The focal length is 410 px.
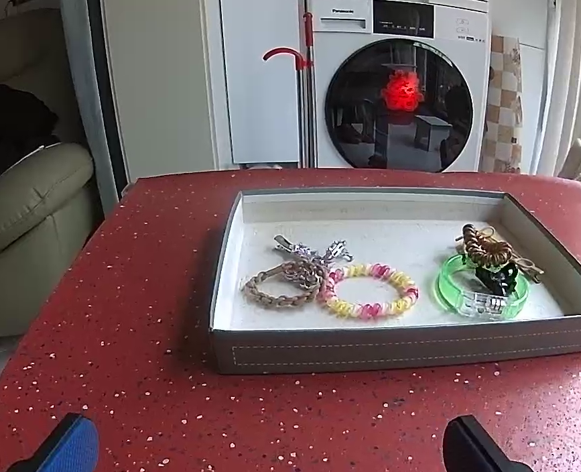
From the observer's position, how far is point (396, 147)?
4.368ft

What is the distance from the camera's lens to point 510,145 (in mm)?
1347

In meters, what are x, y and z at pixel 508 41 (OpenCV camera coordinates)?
(0.761, -0.706, 1.195)

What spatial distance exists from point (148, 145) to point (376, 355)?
97.7 cm

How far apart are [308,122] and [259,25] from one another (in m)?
0.38

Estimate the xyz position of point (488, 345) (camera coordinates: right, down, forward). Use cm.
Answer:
(12.6, 6.5, 23.4)

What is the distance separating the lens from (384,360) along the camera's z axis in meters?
0.24

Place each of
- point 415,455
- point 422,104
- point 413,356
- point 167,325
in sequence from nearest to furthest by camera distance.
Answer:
point 415,455, point 413,356, point 167,325, point 422,104

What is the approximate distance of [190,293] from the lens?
12.71 inches

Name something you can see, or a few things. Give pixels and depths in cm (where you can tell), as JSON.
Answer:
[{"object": "black clip", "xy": [494, 277], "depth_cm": 29.7}, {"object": "brown coil hair tie", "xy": [482, 247]}, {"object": "grey tray", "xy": [411, 357], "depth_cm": 23.7}, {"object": "pink-yellow bead bracelet", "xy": [367, 290]}, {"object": "silver clip", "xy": [311, 254], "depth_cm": 34.2}, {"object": "green bangle", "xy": [452, 295]}]

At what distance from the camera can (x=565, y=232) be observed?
41.0 cm

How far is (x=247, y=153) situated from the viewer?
1.39 metres

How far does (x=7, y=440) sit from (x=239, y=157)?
126.8 cm

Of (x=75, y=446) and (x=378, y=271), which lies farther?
(x=378, y=271)

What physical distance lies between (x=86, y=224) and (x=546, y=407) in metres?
1.14

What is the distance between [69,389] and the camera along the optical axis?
233mm

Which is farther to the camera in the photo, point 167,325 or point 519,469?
point 167,325

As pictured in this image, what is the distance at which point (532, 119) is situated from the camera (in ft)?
4.52
